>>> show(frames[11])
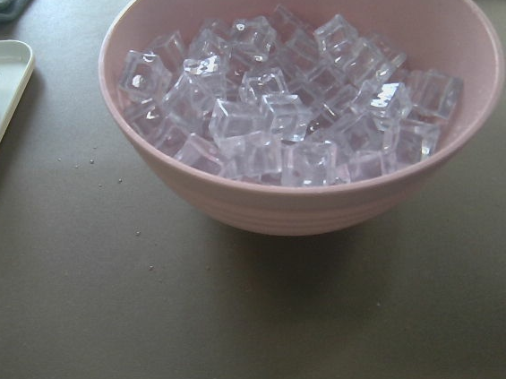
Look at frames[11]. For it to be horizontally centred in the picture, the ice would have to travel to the right.
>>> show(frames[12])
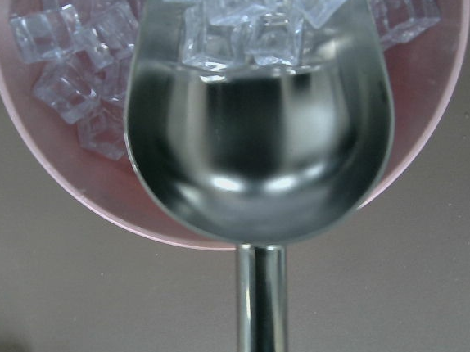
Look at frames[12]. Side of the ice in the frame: left.
